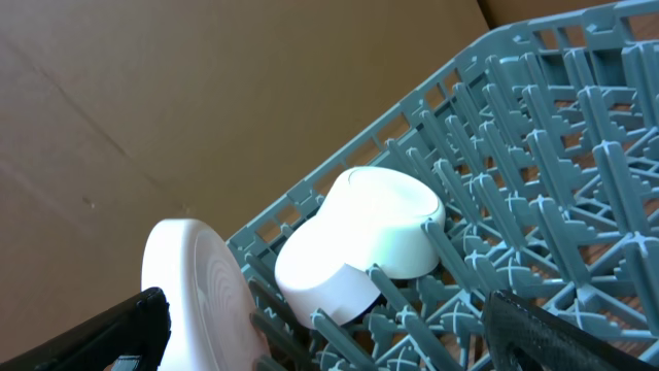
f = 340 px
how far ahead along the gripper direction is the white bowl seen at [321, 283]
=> Approx. 5.5 inches.
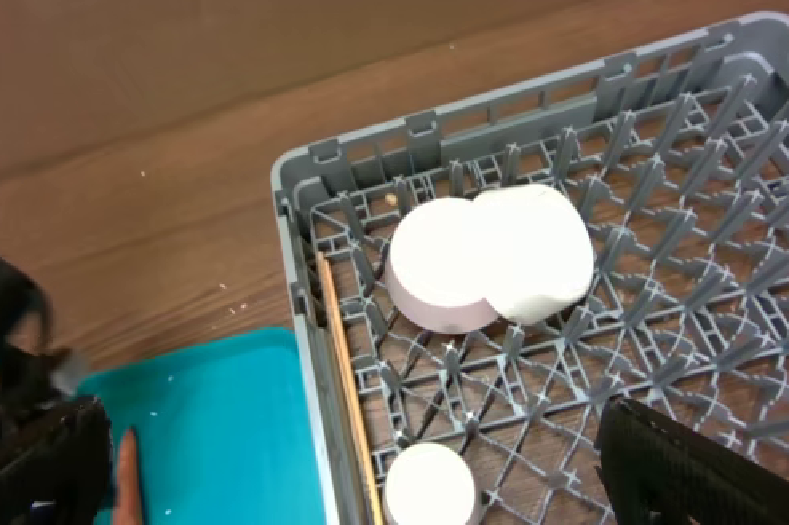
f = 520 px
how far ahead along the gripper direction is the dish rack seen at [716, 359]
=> Approx. 10.4 inches.
